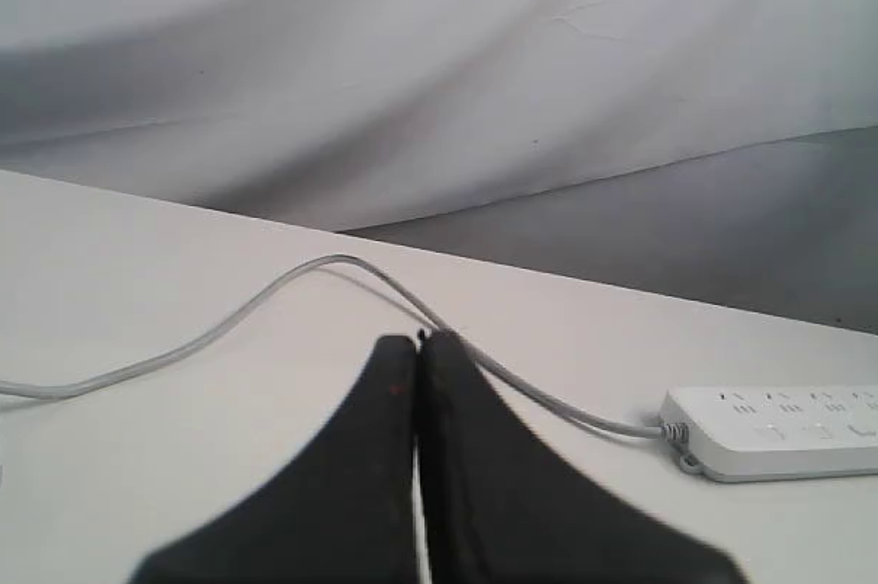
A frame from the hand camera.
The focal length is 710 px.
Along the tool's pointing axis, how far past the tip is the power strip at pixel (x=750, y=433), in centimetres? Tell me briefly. I'd say 30 cm.
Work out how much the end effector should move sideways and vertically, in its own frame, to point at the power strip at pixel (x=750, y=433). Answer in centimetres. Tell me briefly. Move 22 cm right and 22 cm down.
